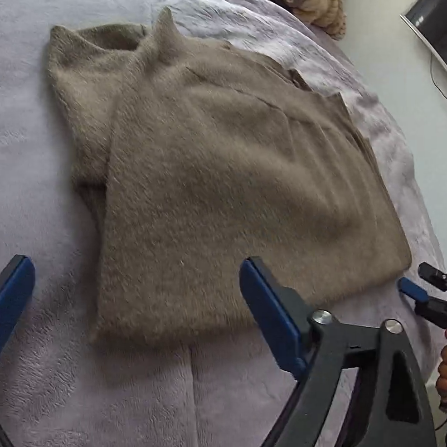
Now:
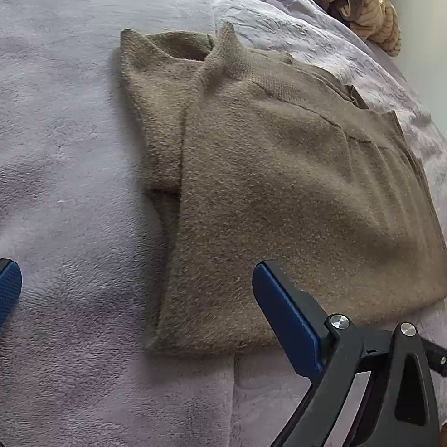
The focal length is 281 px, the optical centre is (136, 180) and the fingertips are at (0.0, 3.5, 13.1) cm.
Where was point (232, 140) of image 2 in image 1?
[164, 125]
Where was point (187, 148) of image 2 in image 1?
[116, 133]
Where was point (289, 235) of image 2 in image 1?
[231, 216]
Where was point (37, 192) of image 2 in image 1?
out of view
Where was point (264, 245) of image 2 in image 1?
[204, 227]
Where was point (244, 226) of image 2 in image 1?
[180, 210]
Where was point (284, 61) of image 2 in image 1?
[222, 47]
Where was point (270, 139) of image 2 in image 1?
[204, 122]
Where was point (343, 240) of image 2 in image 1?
[290, 219]
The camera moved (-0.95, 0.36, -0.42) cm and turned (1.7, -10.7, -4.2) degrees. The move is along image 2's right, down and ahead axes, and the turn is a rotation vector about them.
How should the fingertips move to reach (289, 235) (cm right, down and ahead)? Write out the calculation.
Same point in image 1: (231, 216)
Lens distortion: too large to triangulate
Estimated depth ≈ 15.4 cm
Right of the camera ≈ 9.6 cm
Down from the camera ≈ 3.4 cm
From the fingertips = (right, down, depth) - fingertips = (9.6, 3.4, 15.4) - (0.0, 3.5, 13.1) = (9.6, -0.1, 2.3) cm
Is that point where the fingertips would close? no
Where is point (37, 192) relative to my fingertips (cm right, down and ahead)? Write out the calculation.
Same point in image 1: out of view, so can't triangulate
Estimated depth ≈ 14.0 cm
Right of the camera ≈ -5.1 cm
Down from the camera ≈ 0.6 cm
From the fingertips = (right, down, depth) - fingertips = (-5.1, 0.6, 14.0) - (0.0, 3.5, 13.1) = (-5.1, -2.9, 0.9) cm
Is that point where the fingertips would close? no
